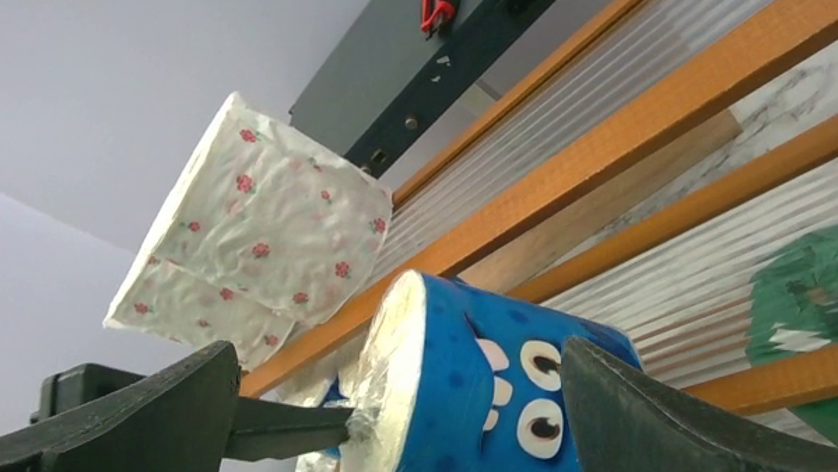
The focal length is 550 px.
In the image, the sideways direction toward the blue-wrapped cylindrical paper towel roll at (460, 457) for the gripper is right.
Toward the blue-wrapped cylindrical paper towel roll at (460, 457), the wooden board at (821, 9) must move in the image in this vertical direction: down.
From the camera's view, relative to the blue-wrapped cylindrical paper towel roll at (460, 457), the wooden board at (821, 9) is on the right.
